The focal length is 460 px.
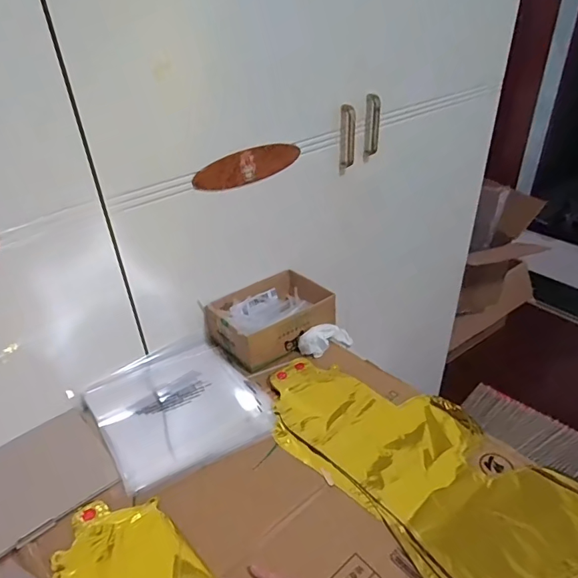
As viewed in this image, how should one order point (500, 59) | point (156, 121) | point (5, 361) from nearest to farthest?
point (5, 361)
point (156, 121)
point (500, 59)

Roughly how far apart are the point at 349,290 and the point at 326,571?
46.08 inches

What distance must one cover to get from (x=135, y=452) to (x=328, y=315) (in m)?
0.368

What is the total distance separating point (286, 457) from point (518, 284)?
1710mm

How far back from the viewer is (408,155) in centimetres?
134.5

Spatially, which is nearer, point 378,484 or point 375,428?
point 378,484

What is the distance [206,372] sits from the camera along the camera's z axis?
704 mm

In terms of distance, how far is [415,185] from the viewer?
4.508 ft

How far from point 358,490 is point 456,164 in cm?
100.5

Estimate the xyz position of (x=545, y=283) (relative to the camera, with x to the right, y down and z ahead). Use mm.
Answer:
(1188, -17, 2198)

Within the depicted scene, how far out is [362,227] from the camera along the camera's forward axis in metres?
1.515

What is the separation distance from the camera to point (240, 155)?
696mm

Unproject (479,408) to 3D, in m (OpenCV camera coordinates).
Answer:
(0.397, 0.251, 0.966)

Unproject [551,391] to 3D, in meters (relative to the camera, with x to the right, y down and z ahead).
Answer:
(1.043, 0.412, 1.858)

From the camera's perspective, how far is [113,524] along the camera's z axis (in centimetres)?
50.0

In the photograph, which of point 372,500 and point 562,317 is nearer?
point 372,500

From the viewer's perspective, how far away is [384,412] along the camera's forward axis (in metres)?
0.628

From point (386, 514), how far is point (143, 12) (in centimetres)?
73.4

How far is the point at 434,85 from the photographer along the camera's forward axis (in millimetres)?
1164

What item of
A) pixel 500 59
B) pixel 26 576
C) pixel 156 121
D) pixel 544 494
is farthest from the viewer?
pixel 500 59

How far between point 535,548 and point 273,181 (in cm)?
125.3

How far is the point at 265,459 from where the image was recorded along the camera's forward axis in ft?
1.910

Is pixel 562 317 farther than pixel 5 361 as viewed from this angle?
Yes
